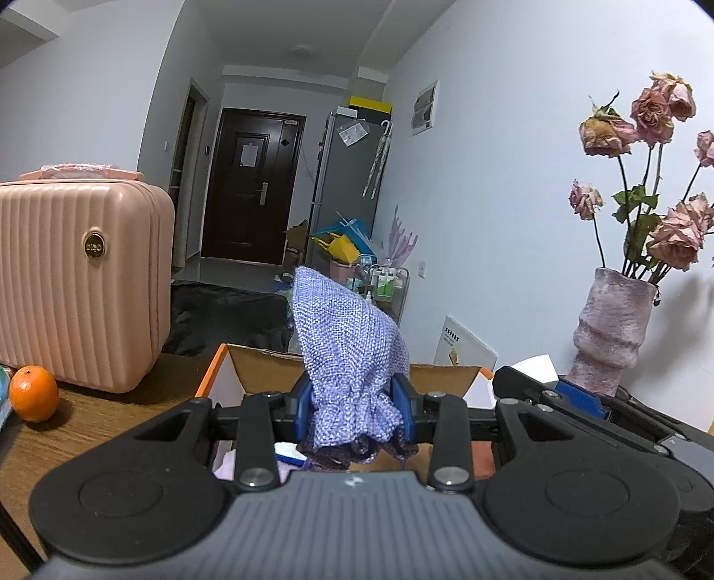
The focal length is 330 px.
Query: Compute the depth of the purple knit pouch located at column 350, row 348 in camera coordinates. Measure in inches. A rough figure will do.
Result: approximately 5 in
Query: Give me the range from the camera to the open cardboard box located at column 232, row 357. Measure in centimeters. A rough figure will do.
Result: approximately 35 cm
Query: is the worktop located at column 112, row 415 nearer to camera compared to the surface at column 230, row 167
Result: yes
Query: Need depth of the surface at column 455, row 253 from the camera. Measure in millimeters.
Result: approximately 1464 mm
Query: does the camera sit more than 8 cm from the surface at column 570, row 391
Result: yes
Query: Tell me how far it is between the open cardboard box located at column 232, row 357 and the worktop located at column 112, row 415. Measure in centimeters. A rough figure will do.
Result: approximately 16 cm
